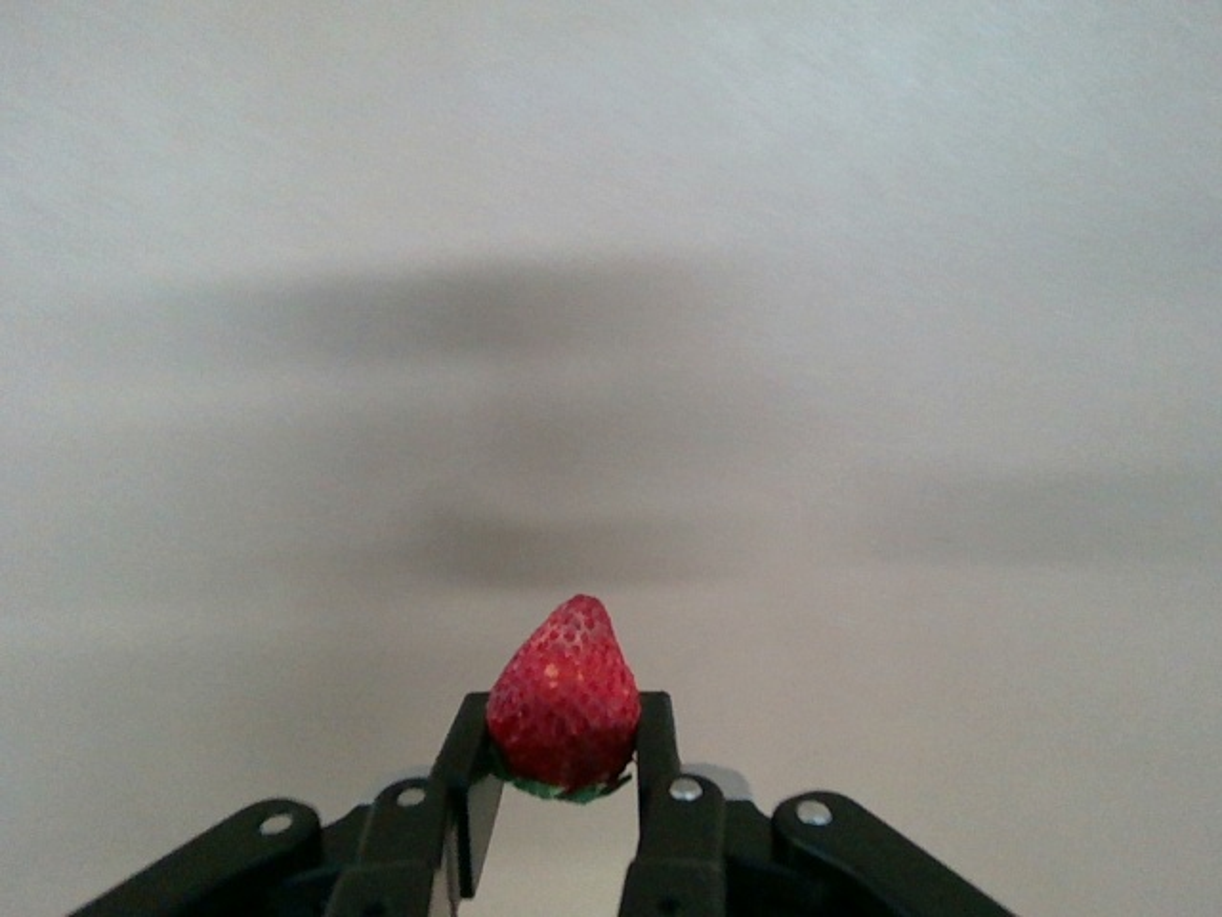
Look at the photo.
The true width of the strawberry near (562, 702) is 30 mm.
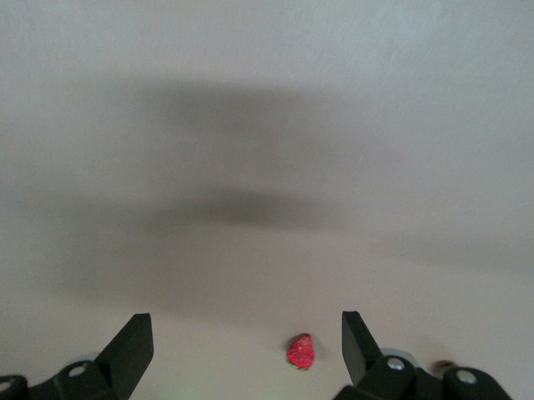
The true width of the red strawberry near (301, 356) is 30 mm.
